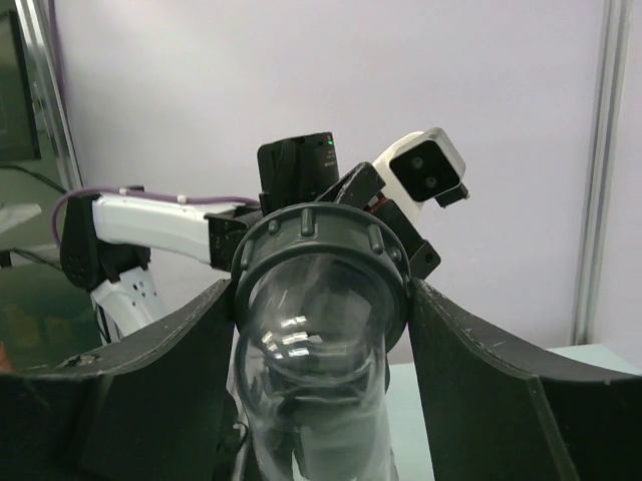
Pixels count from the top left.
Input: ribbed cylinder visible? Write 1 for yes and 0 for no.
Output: 1
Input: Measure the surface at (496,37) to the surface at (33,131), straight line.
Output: 33 inches
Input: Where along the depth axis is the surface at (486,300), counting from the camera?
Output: 34 inches
